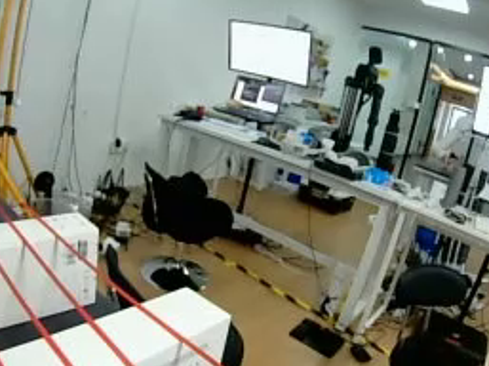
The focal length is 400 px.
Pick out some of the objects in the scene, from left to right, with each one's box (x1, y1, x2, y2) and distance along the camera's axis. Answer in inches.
- black office chair: [143, 164, 234, 292], 75.4 in
- computer monitor: [228, 19, 312, 88], 91.8 in

